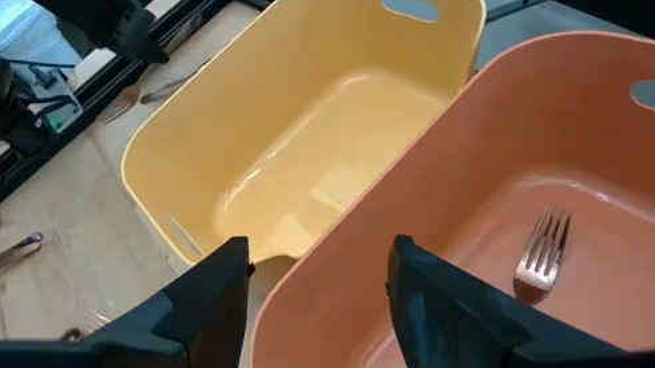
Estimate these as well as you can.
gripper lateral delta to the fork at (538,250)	right 16.9 centimetres
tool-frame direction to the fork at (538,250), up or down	down
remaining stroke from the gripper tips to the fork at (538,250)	16.5 centimetres
